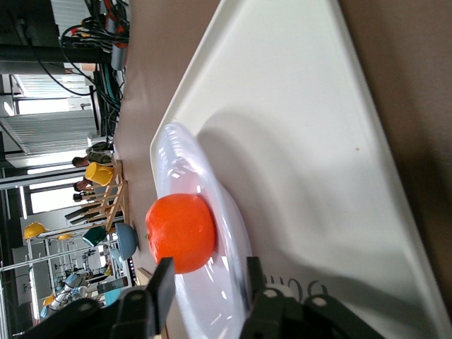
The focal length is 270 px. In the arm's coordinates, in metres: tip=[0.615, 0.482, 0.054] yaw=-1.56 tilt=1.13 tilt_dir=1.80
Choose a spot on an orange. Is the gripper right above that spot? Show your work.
Orange: pixel (180, 233)
Going straight down, the gripper lands at: (235, 261)
Error right in the picture: about -0.064 m
Error up in the picture: about -0.009 m (measured parallel to the ground, though from here the point appears above the landing spot)
Picture right, in the arm's axes = (cos(yaw), sin(yaw)) = (cos(-1.56), sin(-1.56)) = (0.011, -1.000)
Picture up, in the arm's axes = (-sin(yaw), cos(yaw)) = (1.000, 0.011)
Move = error right * picture right + error up * picture up = -0.064 * (0.011, -1.000) + (-0.009) * (1.000, 0.011) = (-0.010, 0.064) m
Goal = tip + move = (0.615, 0.482) + (-0.010, 0.064) = (0.605, 0.546) m
Distance to move = sqrt((-0.010)^2 + 0.064^2) = 0.065 m
Lined up (within 0.02 m)? 0.065 >= 0.02, so no
